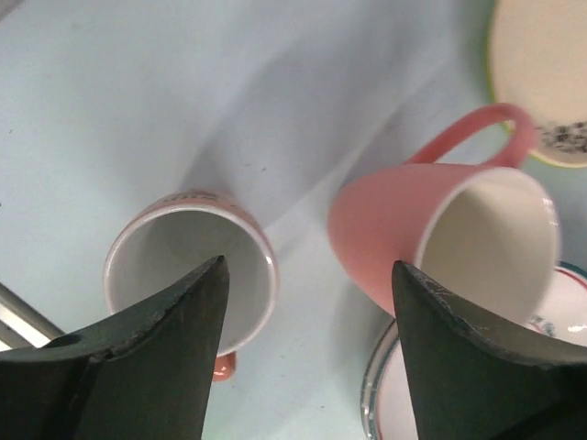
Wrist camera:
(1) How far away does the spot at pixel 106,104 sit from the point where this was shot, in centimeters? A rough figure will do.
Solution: 22 cm.
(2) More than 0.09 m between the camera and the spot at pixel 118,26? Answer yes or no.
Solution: Yes.
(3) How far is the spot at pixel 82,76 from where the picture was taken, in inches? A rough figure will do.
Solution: 8 in.
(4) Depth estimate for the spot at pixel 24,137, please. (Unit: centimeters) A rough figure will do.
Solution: 22 cm.
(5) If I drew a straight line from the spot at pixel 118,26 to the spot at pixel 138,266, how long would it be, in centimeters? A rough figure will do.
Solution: 13 cm.
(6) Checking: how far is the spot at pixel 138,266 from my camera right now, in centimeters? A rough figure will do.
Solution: 18 cm.
